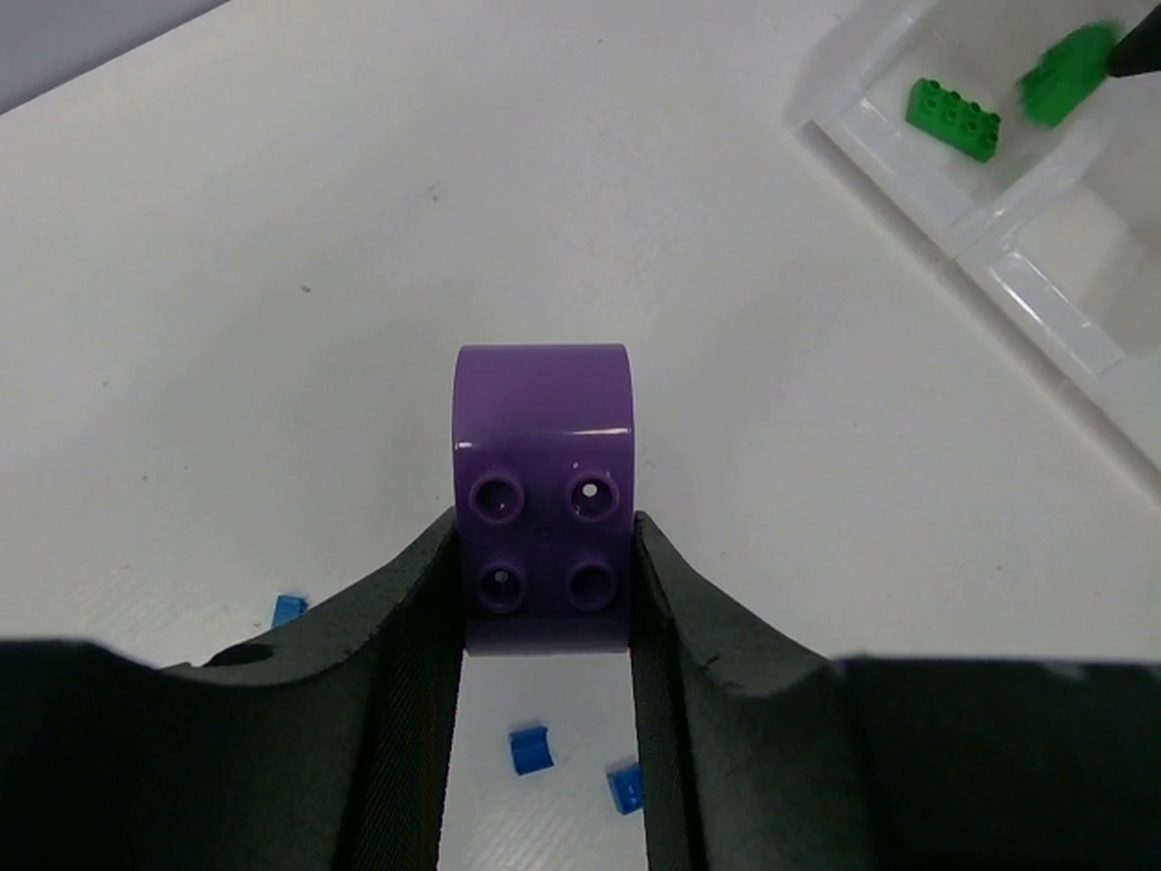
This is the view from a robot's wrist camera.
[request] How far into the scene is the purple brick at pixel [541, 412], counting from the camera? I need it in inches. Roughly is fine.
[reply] The camera is 5 in from the purple brick at pixel [541, 412].
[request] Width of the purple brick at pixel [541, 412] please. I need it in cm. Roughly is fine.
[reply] roughly 3 cm
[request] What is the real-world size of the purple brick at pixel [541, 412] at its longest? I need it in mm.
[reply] Roughly 56 mm.
